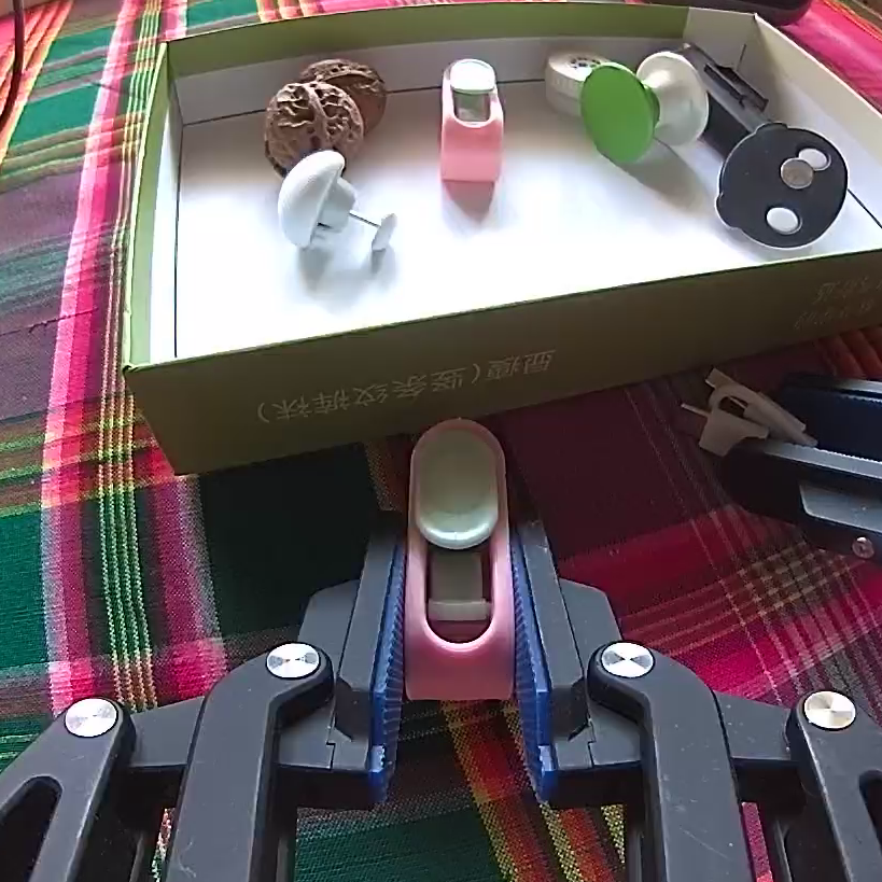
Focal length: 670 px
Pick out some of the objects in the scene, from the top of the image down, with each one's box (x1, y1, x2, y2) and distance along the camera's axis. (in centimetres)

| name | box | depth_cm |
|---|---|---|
| black round suction mount | [699, 59, 848, 249] | 18.1 |
| green round knob | [579, 61, 659, 164] | 19.7 |

